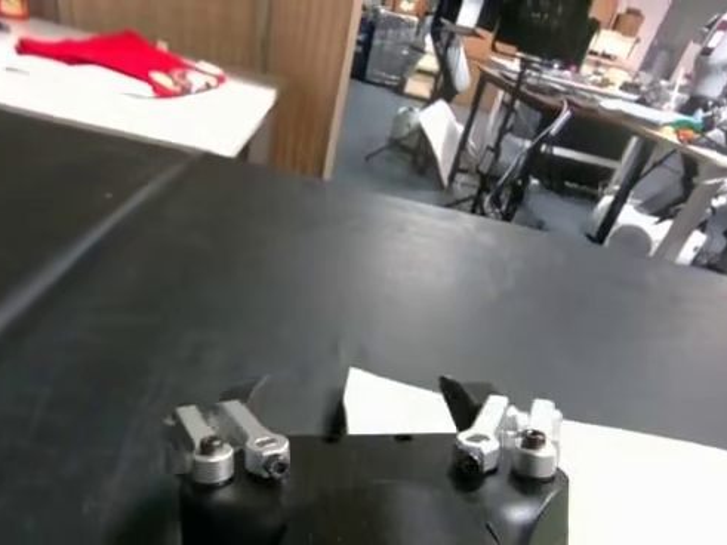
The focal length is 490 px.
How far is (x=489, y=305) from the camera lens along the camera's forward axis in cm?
40.7

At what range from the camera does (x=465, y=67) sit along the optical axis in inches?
143.86

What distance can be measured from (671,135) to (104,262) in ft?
5.92

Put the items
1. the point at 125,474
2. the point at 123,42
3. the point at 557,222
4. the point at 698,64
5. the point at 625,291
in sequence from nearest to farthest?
1. the point at 125,474
2. the point at 625,291
3. the point at 123,42
4. the point at 698,64
5. the point at 557,222

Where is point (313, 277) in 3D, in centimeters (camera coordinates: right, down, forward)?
(-4.0, 0.4, 37.9)

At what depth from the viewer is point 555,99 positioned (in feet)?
7.12

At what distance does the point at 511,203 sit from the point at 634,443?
6.995 ft

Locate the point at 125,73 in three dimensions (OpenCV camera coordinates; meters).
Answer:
(-0.350, -0.292, 0.693)

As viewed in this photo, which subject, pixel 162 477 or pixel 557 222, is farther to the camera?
pixel 557 222

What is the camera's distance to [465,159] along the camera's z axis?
3395 millimetres

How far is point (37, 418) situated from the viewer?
0.21m

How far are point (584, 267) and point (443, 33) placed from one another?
3.36 metres

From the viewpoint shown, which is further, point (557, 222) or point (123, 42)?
point (557, 222)

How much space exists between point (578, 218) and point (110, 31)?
118.19 inches

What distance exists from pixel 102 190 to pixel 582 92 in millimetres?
2599

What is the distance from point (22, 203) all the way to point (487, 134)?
3323 mm

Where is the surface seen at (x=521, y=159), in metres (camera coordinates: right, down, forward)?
(0.719, -0.515, 2.252)

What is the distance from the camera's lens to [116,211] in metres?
0.39

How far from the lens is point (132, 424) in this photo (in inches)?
8.86

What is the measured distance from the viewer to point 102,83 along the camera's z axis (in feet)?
2.19

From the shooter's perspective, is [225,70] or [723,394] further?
[225,70]

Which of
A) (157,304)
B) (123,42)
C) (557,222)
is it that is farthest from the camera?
(557,222)

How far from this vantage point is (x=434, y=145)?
3.12m
